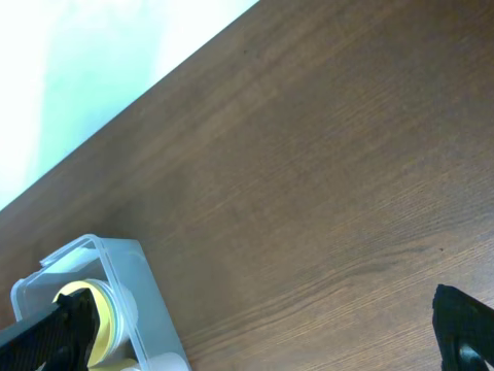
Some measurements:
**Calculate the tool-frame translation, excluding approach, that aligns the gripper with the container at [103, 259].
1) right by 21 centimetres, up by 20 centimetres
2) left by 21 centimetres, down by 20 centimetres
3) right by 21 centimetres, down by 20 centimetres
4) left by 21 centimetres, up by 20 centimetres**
2

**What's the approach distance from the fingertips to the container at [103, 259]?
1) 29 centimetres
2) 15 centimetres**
1

